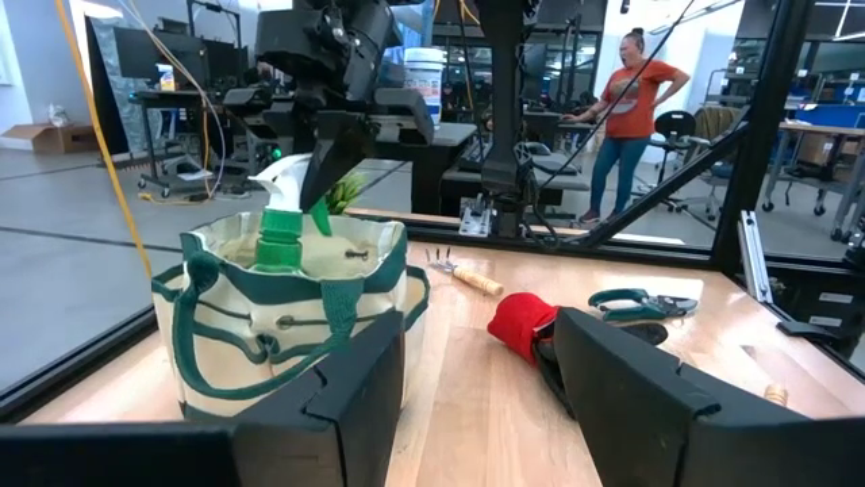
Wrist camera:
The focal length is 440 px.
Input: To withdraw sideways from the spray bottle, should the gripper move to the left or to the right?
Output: right
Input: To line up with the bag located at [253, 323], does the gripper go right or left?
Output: left
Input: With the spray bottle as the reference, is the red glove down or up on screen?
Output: down
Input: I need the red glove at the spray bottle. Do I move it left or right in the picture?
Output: left
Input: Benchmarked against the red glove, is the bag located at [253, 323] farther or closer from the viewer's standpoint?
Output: closer
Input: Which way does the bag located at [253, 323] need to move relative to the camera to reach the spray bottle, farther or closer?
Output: farther
